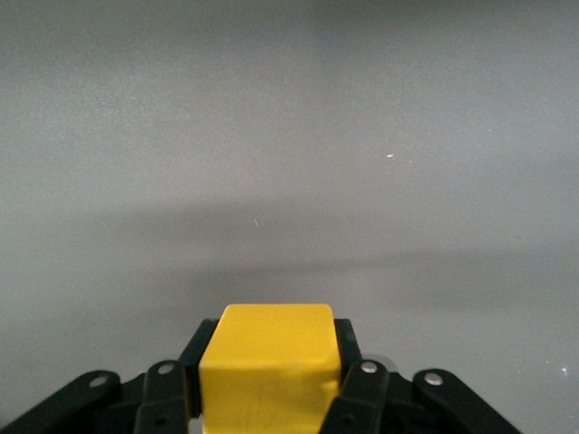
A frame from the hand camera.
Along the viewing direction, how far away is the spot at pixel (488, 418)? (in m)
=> 0.090
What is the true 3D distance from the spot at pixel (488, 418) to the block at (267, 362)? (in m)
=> 0.064
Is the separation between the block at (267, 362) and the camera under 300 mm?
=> yes
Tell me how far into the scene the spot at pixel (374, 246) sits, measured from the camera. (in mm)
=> 301
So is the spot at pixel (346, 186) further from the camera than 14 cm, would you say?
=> yes
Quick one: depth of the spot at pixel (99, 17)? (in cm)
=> 27.6
